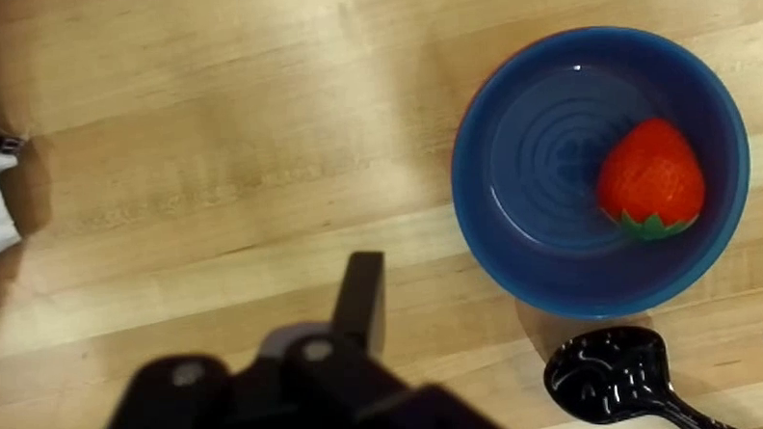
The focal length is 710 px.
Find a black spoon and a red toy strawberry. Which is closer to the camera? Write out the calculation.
Black spoon: pixel (611, 376), depth ≈ 34.5 cm
Red toy strawberry: pixel (653, 174), depth ≈ 28.5 cm
Compare the depths: 28.5 < 34.5
Closer to the camera: red toy strawberry
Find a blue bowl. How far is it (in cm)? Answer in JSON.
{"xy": [548, 150], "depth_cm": 32.2}
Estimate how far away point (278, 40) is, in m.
0.328
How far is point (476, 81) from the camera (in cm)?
33.4
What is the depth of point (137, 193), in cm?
34.4
